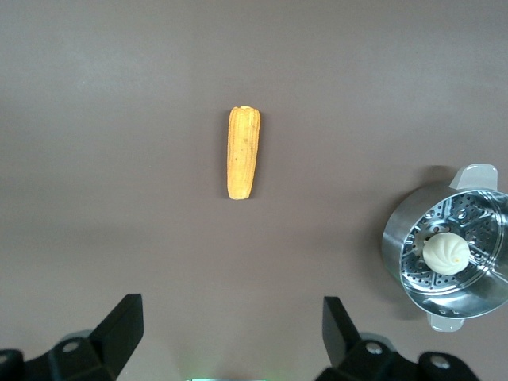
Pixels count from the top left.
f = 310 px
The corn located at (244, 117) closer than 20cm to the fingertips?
no

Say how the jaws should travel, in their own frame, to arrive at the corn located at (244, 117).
left by 0.5cm; up by 14.0cm; forward by 34.6cm

